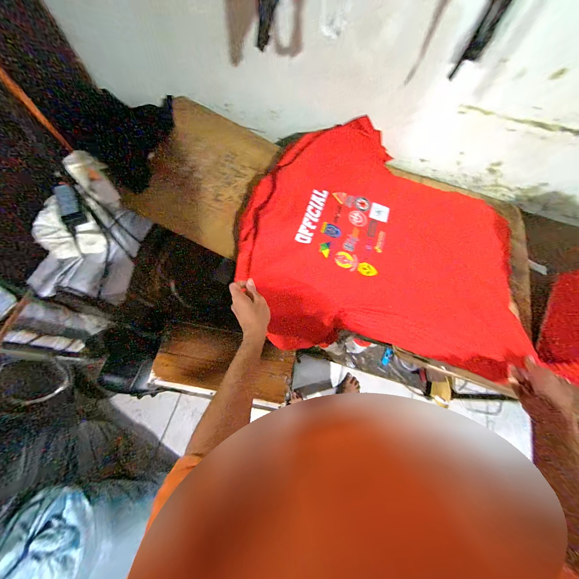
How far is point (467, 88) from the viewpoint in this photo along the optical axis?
625 mm

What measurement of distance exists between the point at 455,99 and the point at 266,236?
2.074 ft

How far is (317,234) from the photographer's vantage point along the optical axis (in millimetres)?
662

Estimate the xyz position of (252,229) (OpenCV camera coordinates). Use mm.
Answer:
(-93, -152, 623)

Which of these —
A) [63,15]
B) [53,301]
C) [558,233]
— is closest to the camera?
[63,15]

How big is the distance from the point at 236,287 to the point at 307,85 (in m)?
0.681

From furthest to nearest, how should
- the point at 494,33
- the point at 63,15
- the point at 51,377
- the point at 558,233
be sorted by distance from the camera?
the point at 51,377
the point at 558,233
the point at 63,15
the point at 494,33

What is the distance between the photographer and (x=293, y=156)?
0.739 meters

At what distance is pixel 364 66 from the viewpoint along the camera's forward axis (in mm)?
643

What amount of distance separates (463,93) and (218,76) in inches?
27.84

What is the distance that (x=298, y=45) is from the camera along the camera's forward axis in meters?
0.649

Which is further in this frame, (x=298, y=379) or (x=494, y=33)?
(x=298, y=379)

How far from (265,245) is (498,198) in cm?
81.2

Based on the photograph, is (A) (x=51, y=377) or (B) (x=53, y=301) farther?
(B) (x=53, y=301)

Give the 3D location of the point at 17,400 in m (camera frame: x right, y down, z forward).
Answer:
(-0.925, 0.378, 0.830)

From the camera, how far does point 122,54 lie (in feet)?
2.299

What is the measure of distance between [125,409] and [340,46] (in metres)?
1.675

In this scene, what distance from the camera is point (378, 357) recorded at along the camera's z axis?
1215 mm

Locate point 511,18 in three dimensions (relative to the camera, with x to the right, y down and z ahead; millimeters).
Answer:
(455, -556, 499)

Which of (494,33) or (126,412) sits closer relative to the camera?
(494,33)

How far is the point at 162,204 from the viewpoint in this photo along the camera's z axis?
66.2 centimetres

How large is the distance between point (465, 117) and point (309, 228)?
546 millimetres

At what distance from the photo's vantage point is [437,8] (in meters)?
0.516
